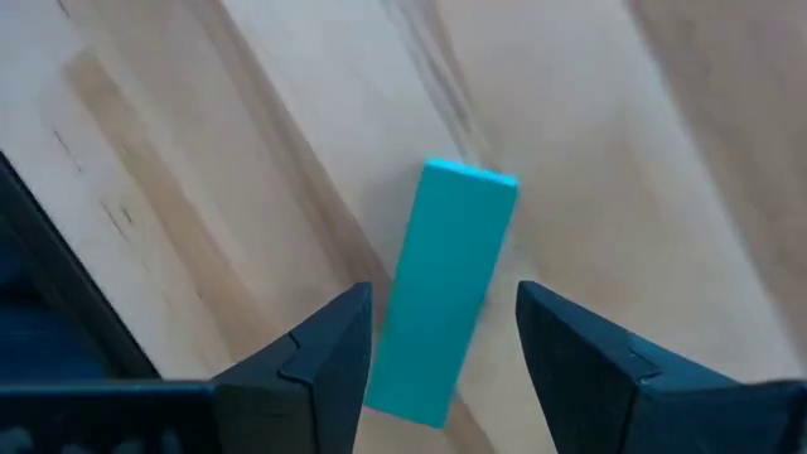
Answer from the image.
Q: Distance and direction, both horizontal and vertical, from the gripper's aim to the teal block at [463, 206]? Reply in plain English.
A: Translate 0.002 meters to the right and 0.025 meters up.
